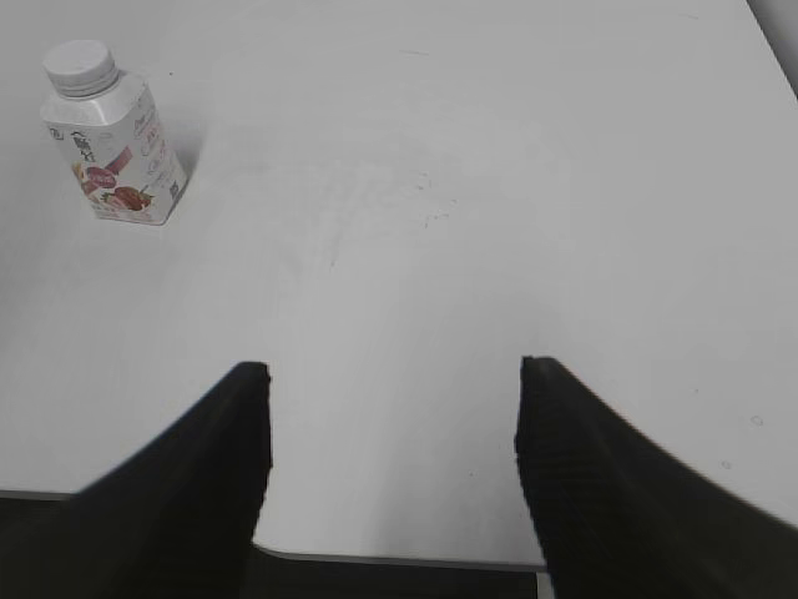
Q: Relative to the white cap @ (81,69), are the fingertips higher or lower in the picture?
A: lower
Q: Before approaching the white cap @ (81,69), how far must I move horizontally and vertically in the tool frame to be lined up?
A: 0.184 m left, 0.033 m up
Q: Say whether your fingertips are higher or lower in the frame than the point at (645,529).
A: higher
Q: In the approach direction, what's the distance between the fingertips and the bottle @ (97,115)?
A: 0.298 m
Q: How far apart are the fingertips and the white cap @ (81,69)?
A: 0.350 m
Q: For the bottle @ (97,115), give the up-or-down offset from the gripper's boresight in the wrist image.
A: 0.005 m up
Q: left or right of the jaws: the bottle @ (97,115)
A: left
